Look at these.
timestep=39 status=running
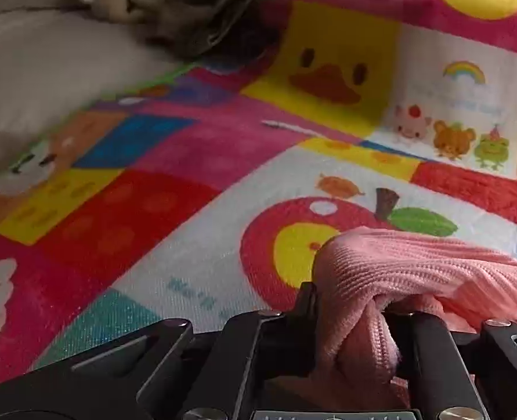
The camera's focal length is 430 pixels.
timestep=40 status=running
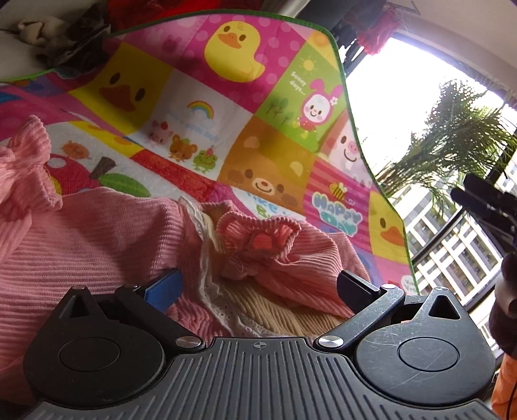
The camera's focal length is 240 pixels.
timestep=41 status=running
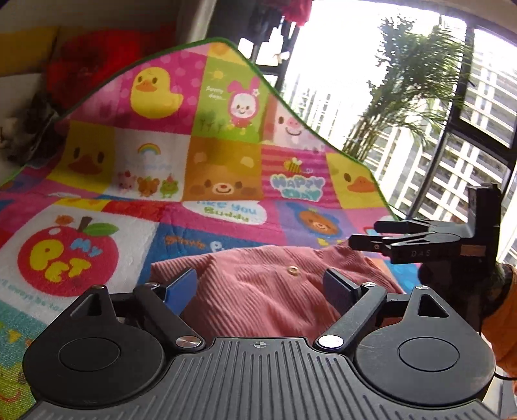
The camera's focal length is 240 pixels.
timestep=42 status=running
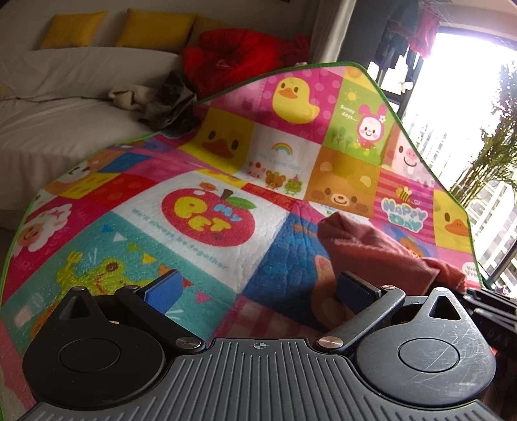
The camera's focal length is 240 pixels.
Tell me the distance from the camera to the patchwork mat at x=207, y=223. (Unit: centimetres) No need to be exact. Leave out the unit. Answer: 32
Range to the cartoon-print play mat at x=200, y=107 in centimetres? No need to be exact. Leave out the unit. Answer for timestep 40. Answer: 42
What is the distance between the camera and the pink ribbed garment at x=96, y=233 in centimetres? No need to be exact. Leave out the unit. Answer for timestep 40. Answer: 13
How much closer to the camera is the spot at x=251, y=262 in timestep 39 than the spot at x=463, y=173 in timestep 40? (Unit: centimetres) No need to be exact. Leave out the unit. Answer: 114
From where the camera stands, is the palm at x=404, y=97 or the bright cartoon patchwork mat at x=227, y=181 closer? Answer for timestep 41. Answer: bright cartoon patchwork mat
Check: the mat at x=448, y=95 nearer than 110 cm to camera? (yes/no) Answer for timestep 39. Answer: Yes.
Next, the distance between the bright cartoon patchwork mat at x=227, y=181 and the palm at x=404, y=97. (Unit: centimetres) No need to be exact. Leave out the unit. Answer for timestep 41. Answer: 170
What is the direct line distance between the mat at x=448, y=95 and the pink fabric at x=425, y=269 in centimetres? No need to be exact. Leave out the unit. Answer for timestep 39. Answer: 45
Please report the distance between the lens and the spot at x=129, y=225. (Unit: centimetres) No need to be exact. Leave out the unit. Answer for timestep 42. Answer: 26
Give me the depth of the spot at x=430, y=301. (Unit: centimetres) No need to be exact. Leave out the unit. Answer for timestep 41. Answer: 8
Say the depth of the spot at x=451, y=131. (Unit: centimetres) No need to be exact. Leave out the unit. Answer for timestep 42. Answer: 181
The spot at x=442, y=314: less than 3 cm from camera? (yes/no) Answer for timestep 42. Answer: No.
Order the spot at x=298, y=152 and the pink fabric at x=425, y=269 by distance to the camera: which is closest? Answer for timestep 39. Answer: pink fabric at x=425, y=269
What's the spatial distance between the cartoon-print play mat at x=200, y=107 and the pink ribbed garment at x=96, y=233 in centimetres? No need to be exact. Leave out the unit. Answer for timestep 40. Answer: 37
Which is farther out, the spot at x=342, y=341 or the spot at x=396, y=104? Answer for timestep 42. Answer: spot at x=396, y=104
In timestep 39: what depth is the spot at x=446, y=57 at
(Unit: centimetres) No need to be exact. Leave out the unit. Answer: 47
